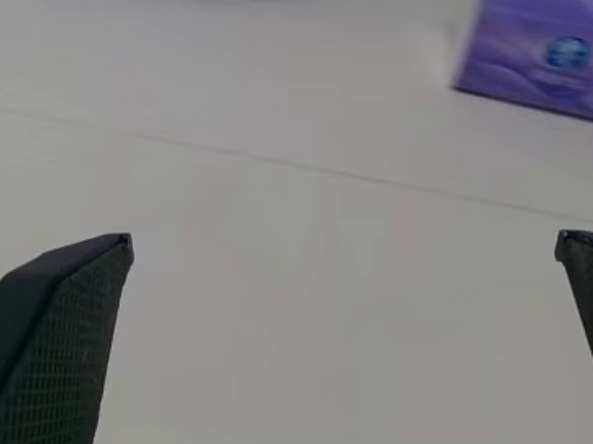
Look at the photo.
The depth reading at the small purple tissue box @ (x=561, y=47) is 40.4 cm.
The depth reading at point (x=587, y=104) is 41.8 cm.
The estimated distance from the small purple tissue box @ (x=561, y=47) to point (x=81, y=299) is 39.6 cm.
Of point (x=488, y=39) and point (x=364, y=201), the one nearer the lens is point (x=364, y=201).
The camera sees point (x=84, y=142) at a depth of 28.7 cm.
